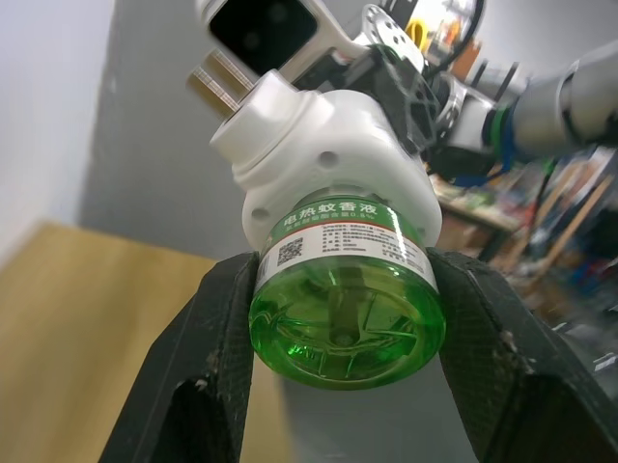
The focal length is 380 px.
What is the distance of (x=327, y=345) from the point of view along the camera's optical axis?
8.1cm

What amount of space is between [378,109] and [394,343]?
6.8cm

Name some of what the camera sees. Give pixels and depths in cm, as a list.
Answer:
- green liquid bottle (343,300): 7.7 cm

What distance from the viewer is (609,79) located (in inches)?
9.39

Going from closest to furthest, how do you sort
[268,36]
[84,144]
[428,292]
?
[428,292] < [268,36] < [84,144]

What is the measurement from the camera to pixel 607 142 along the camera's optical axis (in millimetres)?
255

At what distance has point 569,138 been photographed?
0.27 metres

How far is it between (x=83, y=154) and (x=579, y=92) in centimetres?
60.2

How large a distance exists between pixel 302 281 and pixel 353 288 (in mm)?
11

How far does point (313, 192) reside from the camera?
0.327 ft

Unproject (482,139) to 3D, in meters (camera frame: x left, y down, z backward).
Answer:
(-0.142, -0.073, -0.304)

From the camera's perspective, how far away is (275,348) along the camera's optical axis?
0.08m

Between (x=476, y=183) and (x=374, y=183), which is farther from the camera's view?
(x=476, y=183)

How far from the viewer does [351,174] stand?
0.10 meters

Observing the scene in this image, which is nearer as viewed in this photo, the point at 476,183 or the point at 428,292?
the point at 428,292

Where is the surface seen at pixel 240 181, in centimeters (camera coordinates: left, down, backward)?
(1.7, -1.3, -10.1)

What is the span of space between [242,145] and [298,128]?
15 millimetres

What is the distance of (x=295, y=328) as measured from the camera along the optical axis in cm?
7.9
